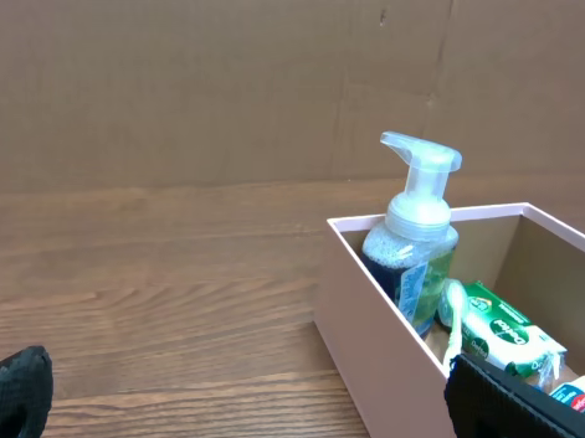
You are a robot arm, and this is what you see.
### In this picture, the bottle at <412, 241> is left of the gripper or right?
Right.

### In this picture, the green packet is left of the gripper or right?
Right.

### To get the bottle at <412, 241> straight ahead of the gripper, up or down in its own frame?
Down.

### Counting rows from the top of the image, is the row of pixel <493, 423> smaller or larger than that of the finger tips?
Larger.

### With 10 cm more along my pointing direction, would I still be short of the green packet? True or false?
True.

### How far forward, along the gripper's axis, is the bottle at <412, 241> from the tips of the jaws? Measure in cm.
17.3 cm.

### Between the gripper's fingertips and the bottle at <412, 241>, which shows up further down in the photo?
The gripper's fingertips.

